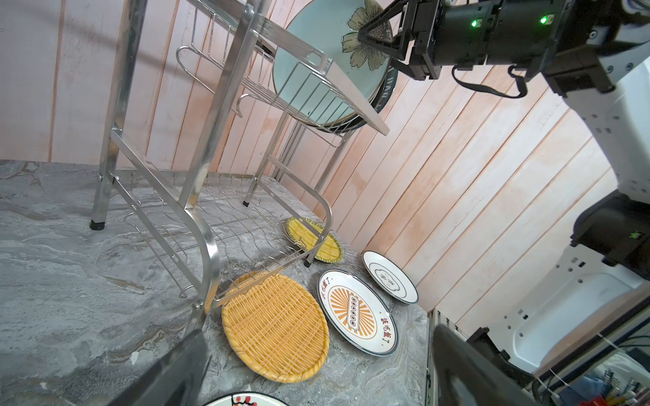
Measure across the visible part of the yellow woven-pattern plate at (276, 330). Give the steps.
True span ≈ 15.0 cm
Edge pixels: (252, 287), (306, 379)
Apparent span = sqrt((306 - 252)^2 + (379 - 287)^2) = 107 px
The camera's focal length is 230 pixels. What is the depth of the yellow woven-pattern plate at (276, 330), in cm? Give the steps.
Depth = focal length * true span / apparent span = 230 * 15.0 / 107 = 32.2 cm
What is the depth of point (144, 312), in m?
0.281
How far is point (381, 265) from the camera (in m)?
0.757
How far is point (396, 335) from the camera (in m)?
0.475
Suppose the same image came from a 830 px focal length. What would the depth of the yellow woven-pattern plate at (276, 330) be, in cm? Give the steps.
Depth = focal length * true span / apparent span = 830 * 15.0 / 107 = 116.4 cm
